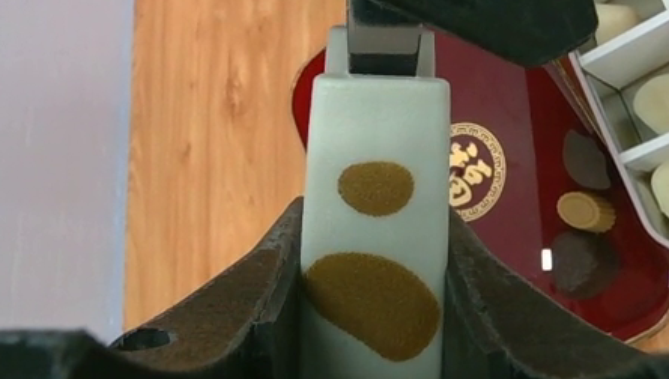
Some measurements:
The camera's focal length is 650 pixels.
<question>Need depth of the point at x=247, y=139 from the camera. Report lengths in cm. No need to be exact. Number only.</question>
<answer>50</answer>
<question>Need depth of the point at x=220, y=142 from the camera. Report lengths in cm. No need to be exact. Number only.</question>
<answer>52</answer>
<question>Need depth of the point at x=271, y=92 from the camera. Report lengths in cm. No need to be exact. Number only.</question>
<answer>48</answer>
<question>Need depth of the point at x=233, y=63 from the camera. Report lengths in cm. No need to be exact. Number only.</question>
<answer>52</answer>
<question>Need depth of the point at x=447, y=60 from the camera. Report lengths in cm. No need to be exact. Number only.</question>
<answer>38</answer>
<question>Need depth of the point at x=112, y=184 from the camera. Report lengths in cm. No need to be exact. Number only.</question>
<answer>60</answer>
